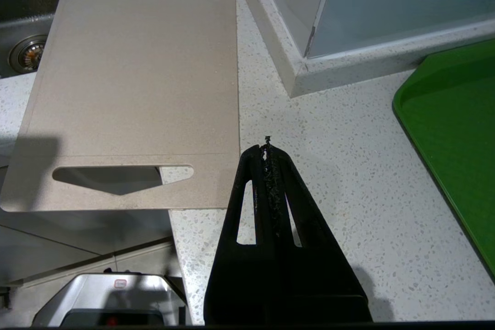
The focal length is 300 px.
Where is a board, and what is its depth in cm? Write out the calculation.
Position in the image: (139, 91)
Edge pixels: (27, 106), (238, 106)
Apparent span = 238 - 27 = 211 px
True span ≈ 25.1 cm
Distance = focal length × true span / apparent span = 300 × 25.1 / 211 = 35.7 cm
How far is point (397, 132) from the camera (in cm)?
34.7
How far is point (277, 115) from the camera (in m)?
0.350
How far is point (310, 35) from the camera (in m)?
0.301
